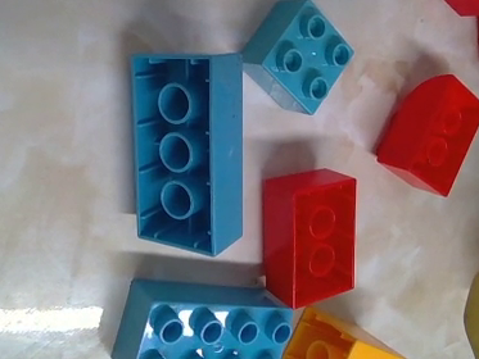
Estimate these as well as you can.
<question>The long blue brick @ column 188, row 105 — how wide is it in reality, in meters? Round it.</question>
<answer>0.04 m.</answer>
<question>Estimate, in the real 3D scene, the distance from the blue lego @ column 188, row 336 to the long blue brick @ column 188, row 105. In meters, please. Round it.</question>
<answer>0.08 m.</answer>
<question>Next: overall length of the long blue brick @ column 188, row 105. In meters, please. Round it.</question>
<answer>0.06 m.</answer>
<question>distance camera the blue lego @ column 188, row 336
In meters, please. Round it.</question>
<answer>0.18 m.</answer>
